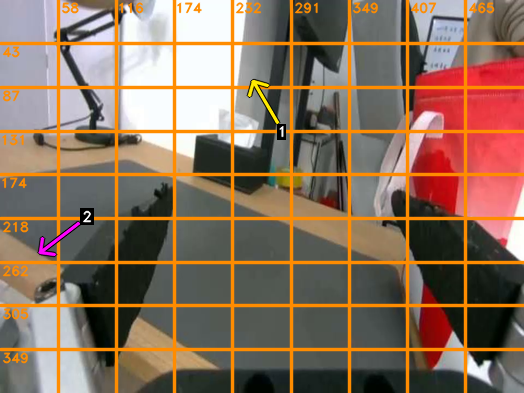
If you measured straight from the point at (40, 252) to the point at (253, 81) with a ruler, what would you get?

Around 797 millimetres.

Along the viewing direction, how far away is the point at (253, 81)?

Around 1023 millimetres.

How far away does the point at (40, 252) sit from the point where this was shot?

Around 406 millimetres.

